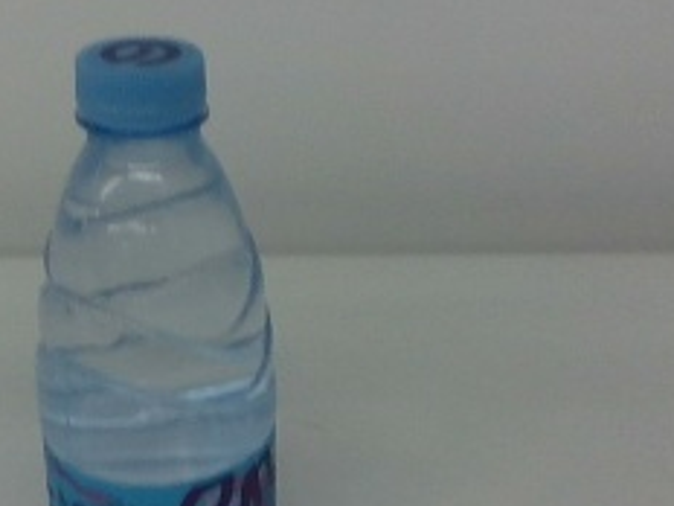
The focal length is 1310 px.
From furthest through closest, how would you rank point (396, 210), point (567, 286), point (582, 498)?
point (396, 210) → point (567, 286) → point (582, 498)

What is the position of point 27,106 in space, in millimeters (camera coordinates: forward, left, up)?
(591, 140, 67)

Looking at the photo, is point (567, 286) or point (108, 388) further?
point (567, 286)

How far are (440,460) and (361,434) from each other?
30 millimetres

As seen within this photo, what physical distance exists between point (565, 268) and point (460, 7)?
0.123 metres

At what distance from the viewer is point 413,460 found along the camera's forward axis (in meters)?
0.450

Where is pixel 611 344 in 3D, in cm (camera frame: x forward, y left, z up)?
(53.0, -10.7, -3.6)

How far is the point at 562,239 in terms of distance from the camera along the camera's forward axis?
64.2cm

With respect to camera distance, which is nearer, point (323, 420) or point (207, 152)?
point (207, 152)

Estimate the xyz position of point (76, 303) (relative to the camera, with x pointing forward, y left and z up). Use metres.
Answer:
(0.309, 0.062, -0.012)

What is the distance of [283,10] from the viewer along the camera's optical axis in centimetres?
58.3

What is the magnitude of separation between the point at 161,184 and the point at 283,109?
306mm

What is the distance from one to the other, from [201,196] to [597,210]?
364mm

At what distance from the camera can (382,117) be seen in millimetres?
607

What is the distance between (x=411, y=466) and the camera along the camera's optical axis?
0.448 m

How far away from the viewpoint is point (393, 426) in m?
0.470

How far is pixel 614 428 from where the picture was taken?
18.72 inches

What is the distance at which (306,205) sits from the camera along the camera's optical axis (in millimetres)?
622

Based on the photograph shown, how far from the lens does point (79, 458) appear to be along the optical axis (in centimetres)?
32.4

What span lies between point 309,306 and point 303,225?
0.288 ft

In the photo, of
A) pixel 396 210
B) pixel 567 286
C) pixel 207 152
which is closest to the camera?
pixel 207 152
